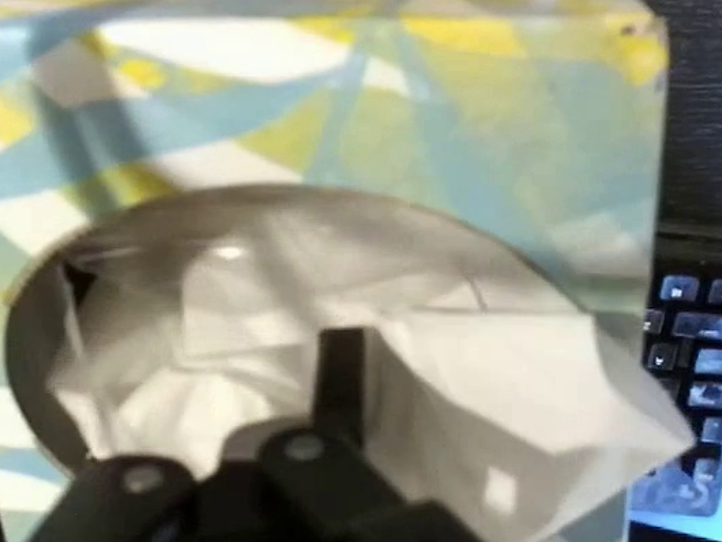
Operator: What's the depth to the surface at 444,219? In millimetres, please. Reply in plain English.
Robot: From the lens, the surface at 444,219 is about 151 mm away.
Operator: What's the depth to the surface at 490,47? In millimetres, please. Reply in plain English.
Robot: From the lens, the surface at 490,47 is about 134 mm away.
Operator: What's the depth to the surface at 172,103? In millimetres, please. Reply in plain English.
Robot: From the lens, the surface at 172,103 is about 143 mm away.
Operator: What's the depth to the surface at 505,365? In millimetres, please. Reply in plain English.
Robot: From the lens, the surface at 505,365 is about 149 mm away.
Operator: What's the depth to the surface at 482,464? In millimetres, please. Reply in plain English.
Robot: From the lens, the surface at 482,464 is about 148 mm away.
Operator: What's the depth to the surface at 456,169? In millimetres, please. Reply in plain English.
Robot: From the lens, the surface at 456,169 is about 144 mm away.
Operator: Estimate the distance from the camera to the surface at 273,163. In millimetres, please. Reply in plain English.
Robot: In camera coordinates, the surface at 273,163 has a depth of 146 mm.
